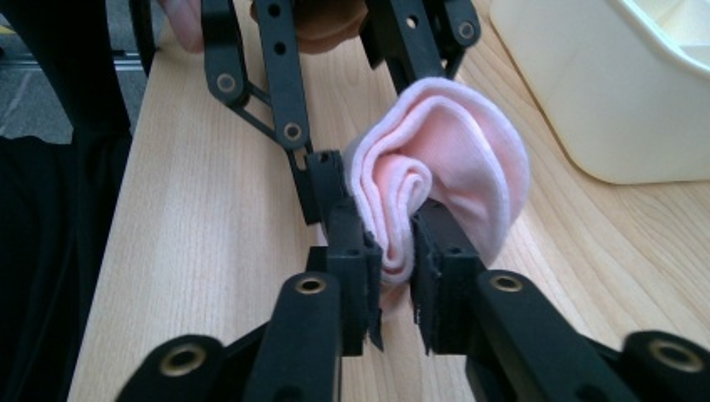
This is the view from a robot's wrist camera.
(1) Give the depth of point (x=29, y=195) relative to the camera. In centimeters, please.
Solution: 21.2
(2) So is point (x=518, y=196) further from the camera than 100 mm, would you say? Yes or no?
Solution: no
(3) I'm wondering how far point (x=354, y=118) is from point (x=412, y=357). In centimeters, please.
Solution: 13.5
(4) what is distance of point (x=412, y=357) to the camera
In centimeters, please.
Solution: 14.6
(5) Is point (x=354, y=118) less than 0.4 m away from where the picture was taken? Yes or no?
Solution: yes
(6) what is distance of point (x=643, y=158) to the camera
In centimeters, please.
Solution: 18.2
